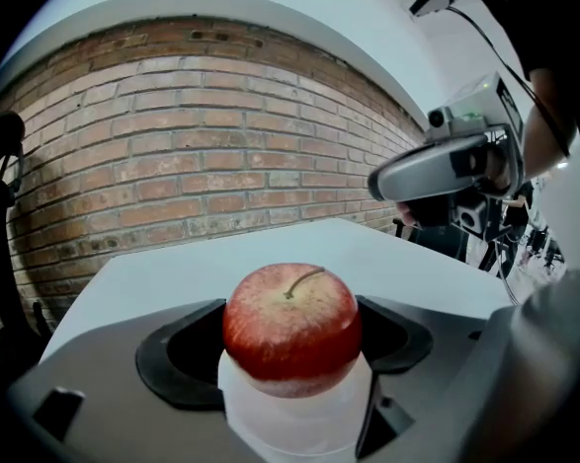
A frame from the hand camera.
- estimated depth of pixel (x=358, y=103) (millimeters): 505
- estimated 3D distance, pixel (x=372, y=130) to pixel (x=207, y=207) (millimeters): 787
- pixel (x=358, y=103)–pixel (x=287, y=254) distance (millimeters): 717
